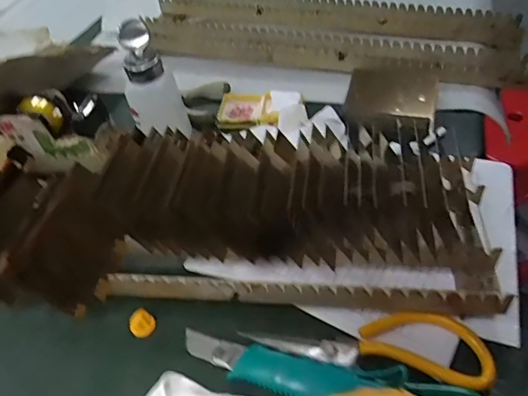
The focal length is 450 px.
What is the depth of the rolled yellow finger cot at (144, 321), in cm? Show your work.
Opposite edges: (141, 307), (141, 338)
Actual span ≈ 2.7 cm
Apparent span = 338 - 307 = 31 px
Distance = focal length × actual span / apparent span = 450 × 2.7 / 31 = 39.2 cm
